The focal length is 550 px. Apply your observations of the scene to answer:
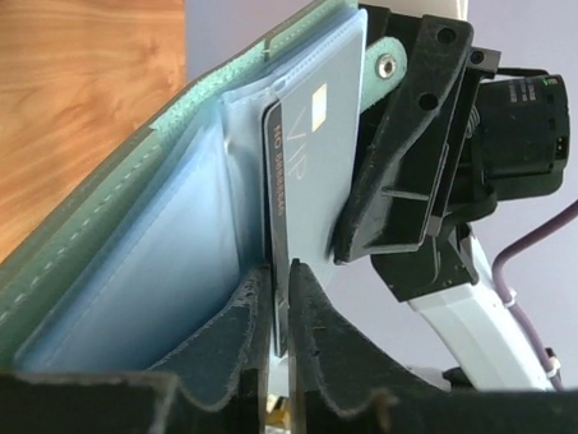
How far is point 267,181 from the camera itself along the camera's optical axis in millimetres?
136

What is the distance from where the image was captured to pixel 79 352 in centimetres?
9.2

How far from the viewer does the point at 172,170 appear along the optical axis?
111 mm

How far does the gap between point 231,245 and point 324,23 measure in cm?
6.9

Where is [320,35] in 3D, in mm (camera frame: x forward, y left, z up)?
(151, -9, 50)

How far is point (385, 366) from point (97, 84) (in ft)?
1.514

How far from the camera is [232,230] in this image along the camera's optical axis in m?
0.134

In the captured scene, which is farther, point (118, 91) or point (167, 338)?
point (118, 91)

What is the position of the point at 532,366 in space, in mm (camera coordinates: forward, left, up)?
(439, -193, -119)

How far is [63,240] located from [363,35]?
0.112 metres

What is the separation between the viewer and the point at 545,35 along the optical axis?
2.154ft

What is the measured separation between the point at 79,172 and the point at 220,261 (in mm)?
377

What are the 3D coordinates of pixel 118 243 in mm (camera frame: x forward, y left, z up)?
(99, 31, -5)

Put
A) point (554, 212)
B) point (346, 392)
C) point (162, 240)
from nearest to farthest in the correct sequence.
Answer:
point (346, 392) → point (162, 240) → point (554, 212)

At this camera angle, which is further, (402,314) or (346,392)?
(402,314)

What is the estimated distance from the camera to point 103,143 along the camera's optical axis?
0.504m

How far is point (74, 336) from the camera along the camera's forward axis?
0.090m

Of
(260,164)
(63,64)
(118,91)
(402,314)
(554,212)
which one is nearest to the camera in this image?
(260,164)

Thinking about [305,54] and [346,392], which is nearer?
[346,392]

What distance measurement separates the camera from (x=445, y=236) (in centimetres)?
35.6

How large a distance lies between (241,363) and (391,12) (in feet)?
0.665

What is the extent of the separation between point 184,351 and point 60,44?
0.401 m

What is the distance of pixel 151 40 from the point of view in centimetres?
58.3
